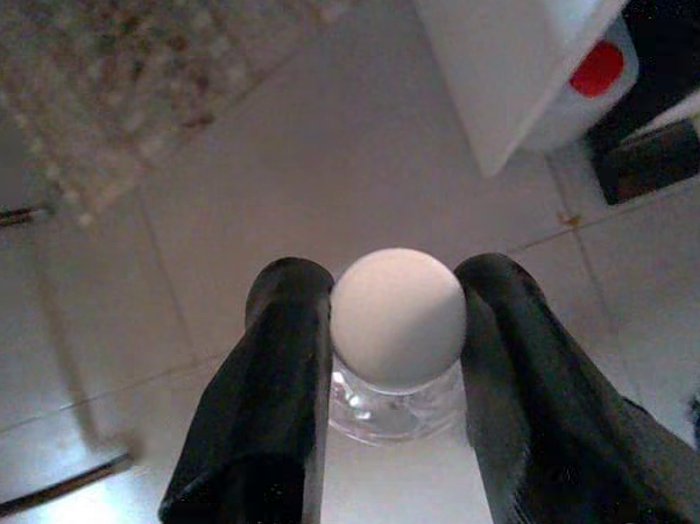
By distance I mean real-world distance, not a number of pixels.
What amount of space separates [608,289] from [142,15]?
790mm

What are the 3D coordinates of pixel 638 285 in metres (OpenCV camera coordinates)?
(0.372, 0.031, 0.595)

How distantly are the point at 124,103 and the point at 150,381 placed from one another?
447 millimetres

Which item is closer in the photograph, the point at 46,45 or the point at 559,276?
the point at 559,276

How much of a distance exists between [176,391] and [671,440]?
31.35 inches

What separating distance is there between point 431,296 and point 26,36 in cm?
96.1

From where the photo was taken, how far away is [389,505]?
0.694 m

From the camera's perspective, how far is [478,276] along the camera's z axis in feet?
0.288

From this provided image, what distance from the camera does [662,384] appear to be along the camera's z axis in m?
0.590

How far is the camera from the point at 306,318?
2.89 inches

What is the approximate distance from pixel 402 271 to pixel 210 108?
70.6 centimetres

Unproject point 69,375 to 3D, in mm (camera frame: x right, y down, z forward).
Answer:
(-468, 190, 792)

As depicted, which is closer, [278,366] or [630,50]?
[278,366]

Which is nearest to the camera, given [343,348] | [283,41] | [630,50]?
[343,348]

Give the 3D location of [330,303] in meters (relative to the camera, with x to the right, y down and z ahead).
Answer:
(-0.004, 0.007, 0.085)

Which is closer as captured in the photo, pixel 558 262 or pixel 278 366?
pixel 278 366

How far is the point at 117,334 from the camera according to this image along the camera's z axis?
0.777 m

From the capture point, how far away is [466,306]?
0.283ft

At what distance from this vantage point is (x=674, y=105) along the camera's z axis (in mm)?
407

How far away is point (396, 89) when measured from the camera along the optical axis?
2.155 feet

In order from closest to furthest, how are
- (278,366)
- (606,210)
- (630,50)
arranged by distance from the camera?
(278,366) → (630,50) → (606,210)

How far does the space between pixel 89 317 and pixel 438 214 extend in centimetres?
58.8

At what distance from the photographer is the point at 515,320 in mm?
71
